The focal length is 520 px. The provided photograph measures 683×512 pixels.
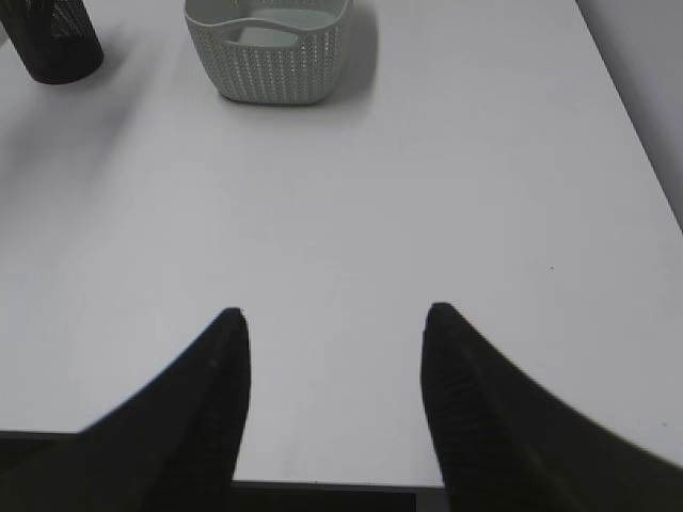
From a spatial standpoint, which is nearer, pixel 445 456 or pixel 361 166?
pixel 445 456

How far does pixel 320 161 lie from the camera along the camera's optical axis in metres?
0.470

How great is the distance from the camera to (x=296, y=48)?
0.461m

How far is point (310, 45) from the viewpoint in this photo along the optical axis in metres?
0.462

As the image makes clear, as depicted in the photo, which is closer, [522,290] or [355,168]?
[522,290]

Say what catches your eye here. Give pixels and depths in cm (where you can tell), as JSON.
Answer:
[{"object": "bare desk", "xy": [427, 192], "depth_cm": 44.6}, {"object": "basket", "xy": [272, 44]}]

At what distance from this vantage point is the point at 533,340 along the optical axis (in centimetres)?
36.2

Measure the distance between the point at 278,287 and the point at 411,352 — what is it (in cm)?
10.9

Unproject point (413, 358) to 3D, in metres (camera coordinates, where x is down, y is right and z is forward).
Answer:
(0.082, 0.047, 0.353)

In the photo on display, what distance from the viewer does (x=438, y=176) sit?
45.8cm

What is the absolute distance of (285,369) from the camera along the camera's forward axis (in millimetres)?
349

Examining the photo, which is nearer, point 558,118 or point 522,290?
point 522,290

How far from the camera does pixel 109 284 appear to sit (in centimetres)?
39.3

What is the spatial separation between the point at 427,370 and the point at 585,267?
32.7 cm

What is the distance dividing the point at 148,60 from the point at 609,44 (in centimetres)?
50.0

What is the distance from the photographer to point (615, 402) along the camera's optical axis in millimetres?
336

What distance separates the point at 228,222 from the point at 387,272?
0.137 metres

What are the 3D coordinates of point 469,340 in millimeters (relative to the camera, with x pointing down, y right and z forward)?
(20, 24, 99)
